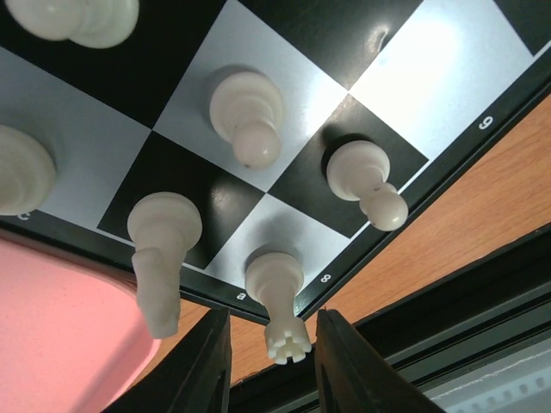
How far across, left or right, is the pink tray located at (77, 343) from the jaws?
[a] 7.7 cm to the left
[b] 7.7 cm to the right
a
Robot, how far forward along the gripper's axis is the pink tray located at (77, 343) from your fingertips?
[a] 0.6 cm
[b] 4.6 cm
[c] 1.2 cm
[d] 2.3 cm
d
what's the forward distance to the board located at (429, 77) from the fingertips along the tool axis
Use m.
0.011 m
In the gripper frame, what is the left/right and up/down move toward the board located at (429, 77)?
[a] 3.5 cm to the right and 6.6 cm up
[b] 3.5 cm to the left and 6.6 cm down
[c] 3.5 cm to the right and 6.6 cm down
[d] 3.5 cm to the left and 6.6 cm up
a
